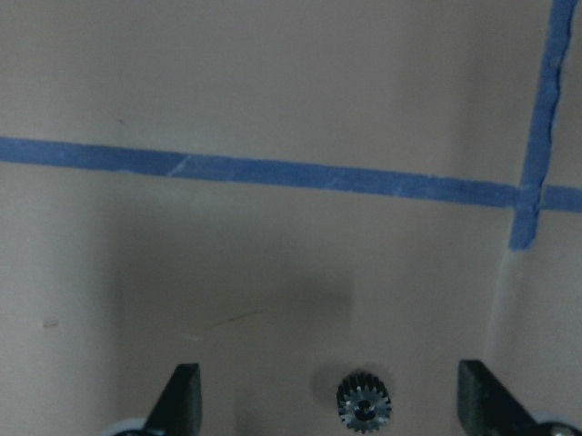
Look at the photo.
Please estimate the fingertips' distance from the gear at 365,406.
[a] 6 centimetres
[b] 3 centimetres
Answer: [b]
